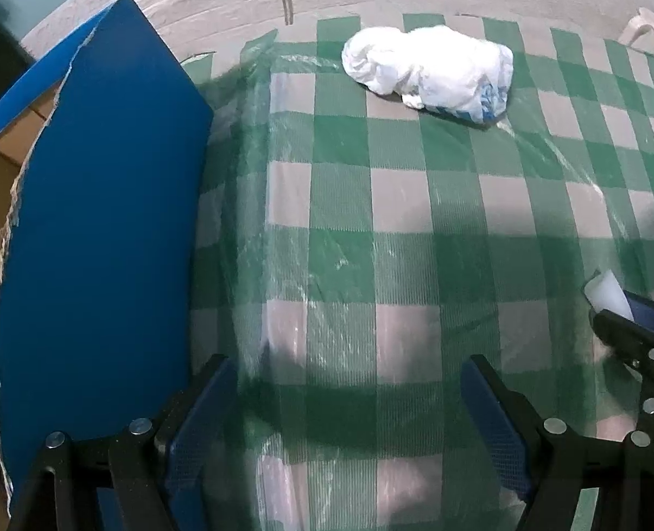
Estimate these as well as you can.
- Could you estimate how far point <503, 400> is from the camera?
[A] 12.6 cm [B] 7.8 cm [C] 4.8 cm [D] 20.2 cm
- B
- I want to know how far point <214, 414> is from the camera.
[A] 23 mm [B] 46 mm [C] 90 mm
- C
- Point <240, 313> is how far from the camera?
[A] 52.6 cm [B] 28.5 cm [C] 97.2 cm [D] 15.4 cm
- D
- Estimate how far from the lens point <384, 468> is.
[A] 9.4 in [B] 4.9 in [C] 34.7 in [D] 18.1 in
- B
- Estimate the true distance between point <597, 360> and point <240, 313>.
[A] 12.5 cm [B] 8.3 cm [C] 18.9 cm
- C
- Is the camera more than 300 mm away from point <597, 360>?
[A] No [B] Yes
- A
